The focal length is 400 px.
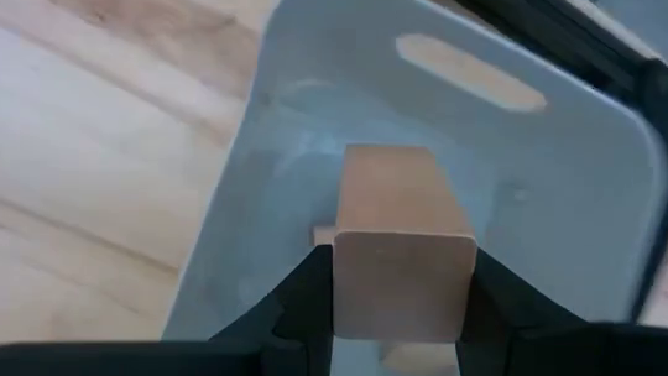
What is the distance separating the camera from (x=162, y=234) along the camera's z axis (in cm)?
18.1

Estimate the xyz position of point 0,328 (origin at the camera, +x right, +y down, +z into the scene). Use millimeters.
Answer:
(-139, 58, 168)

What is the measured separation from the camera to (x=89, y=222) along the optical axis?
17.4cm

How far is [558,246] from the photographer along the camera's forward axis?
0.690ft

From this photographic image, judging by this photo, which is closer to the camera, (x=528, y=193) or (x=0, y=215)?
(x=0, y=215)

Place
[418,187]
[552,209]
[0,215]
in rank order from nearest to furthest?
1. [418,187]
2. [0,215]
3. [552,209]

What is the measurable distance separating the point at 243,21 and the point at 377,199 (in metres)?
0.128

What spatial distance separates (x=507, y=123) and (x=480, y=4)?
63 millimetres

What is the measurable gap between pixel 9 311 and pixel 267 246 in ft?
0.359

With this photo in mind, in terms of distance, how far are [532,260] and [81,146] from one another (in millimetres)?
225

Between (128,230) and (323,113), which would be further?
(323,113)

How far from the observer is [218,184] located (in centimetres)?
18.5

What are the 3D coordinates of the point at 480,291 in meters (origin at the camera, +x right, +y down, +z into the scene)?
(0.028, 0.020, 0.077)

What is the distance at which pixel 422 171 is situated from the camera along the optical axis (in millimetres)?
124

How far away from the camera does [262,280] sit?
0.191 metres

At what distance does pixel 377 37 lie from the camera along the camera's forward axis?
0.200 m

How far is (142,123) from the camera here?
178 millimetres

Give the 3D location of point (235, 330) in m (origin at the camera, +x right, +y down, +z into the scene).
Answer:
(-0.015, 0.022, 0.062)

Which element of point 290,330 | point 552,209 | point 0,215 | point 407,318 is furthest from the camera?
point 552,209

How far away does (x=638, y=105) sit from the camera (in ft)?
0.718

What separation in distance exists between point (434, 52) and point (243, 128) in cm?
10.4

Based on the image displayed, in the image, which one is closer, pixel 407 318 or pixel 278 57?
pixel 407 318

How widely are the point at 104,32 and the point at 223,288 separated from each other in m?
0.123
